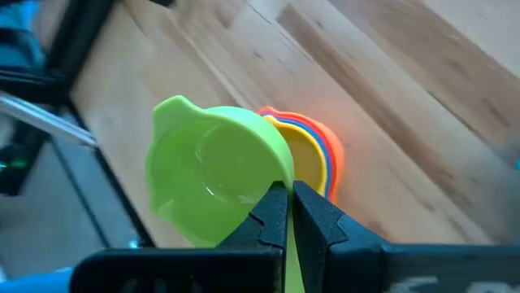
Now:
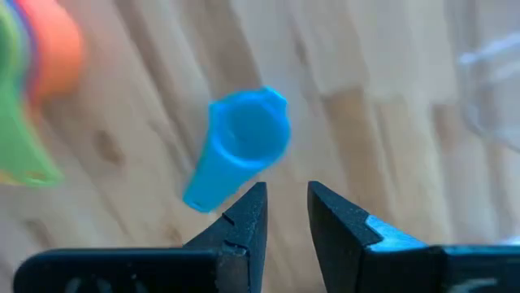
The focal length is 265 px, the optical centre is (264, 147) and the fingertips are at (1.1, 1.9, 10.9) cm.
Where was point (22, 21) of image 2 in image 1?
[322, 143]
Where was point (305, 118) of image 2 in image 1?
out of view
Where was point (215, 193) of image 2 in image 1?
out of view
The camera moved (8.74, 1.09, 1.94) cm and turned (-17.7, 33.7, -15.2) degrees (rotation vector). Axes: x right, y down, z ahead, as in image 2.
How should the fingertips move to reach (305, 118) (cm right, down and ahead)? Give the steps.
Match in image 1: out of view, so can't triangulate
Estimated depth ≈ 23.9 cm
Right of the camera = (x − centre x) × depth ÷ focal length = (305 − 264) × 23.9 ÷ 265 = 3.7 cm
Down from the camera = (y − centre y) × depth ÷ focal length = (118 − 147) × 23.9 ÷ 265 = -2.6 cm
Offset = (right, down, depth) − fingertips = (3.7, -2.6, 23.9) − (1.1, 1.9, 10.9) = (2.6, -4.5, 13.0) cm
Would the fingertips close on that exact spot? no
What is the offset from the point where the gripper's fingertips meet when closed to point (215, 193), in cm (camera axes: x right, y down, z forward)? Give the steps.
Match in image 1: out of view, so can't triangulate
Estimated depth ≈ 23.5 cm
Right of the camera = (x − centre x) × depth ÷ focal length = (215 − 264) × 23.5 ÷ 265 = -4.3 cm
Down from the camera = (y − centre y) × depth ÷ focal length = (193 − 147) × 23.5 ÷ 265 = 4.1 cm
Offset = (right, down, depth) − fingertips = (-4.3, 4.1, 23.5) − (1.1, 1.9, 10.9) = (-5.4, 2.2, 12.6) cm
Would the fingertips close on that exact spot? no
